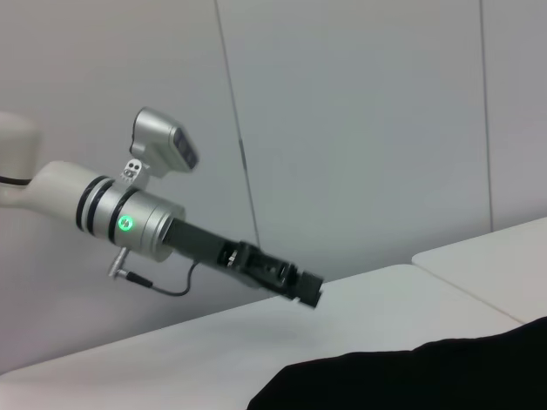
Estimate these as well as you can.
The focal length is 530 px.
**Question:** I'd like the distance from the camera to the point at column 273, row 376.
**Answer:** That's 22.0 inches.

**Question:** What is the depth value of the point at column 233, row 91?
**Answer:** Depth: 28.7 inches.

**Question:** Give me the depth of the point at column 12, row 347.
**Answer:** 29.2 inches from the camera.

